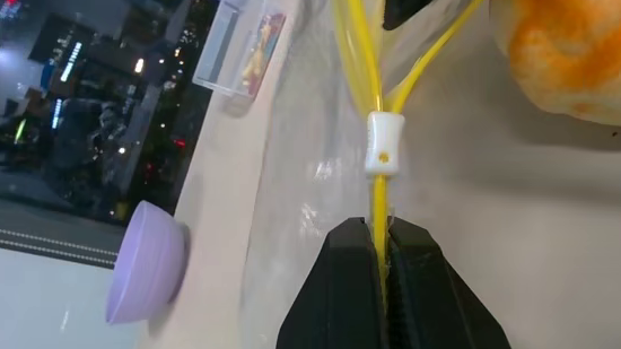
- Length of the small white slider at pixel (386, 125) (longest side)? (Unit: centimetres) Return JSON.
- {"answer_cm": 1.3}
